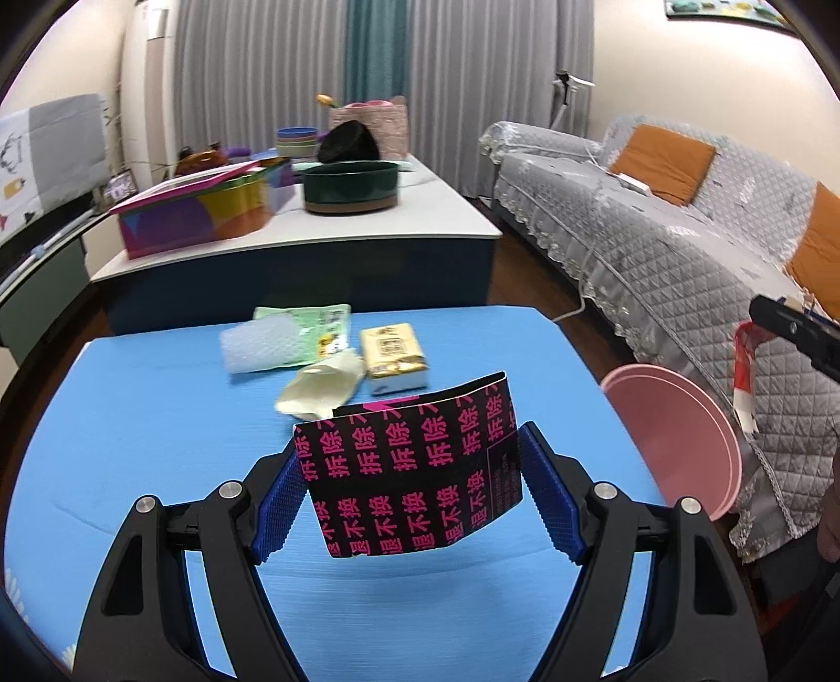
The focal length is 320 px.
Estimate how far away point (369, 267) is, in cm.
35.6
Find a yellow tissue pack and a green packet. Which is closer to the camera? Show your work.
Yellow tissue pack: at (394, 357), depth ≈ 29.1 cm
Green packet: at (310, 326), depth ≈ 35.3 cm
Depths: 29.1 < 35.3
Closer: yellow tissue pack
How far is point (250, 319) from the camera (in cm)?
36.8
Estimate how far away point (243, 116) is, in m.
1.46
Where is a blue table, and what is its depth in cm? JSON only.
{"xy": [158, 420], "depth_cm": 23.9}
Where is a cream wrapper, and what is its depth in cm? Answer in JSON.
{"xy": [321, 389], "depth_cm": 26.2}
